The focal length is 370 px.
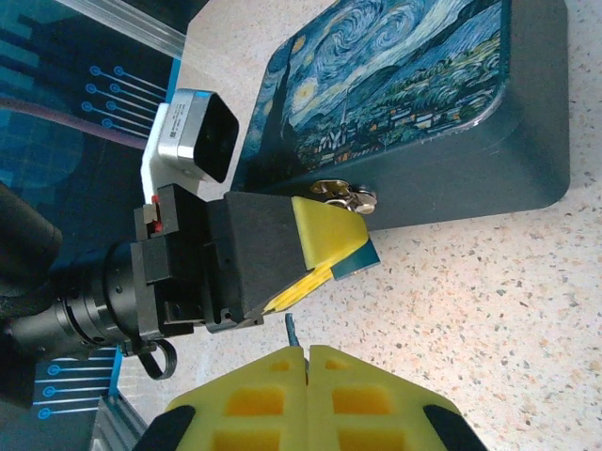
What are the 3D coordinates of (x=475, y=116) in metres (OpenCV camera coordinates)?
(0.059, -0.038, 0.124)

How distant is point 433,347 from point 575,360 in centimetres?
6.9

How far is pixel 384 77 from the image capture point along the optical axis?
0.17 metres

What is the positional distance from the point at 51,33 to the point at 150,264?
73.7cm

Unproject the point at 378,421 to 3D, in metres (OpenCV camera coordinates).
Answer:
(0.012, 0.031, 0.060)

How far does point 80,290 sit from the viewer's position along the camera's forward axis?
18.6cm

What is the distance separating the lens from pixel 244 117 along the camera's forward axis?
45.9 centimetres

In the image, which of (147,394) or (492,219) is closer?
(492,219)

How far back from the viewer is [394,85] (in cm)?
15.9

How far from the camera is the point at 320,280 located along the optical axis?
0.19m

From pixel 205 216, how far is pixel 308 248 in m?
0.06

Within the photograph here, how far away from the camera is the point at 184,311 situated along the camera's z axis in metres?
0.16

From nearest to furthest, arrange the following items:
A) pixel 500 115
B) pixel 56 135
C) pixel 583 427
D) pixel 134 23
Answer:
pixel 500 115
pixel 583 427
pixel 56 135
pixel 134 23

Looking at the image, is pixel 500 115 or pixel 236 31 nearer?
pixel 500 115

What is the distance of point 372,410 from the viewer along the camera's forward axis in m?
0.07

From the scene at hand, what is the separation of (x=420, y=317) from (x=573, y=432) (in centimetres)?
8.6

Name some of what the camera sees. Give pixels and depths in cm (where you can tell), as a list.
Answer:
- key [290, 331]
- tin [451, 178]: 15.9 cm
- padlock [344, 194]: 18.4 cm

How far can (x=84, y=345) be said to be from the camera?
19.1 cm
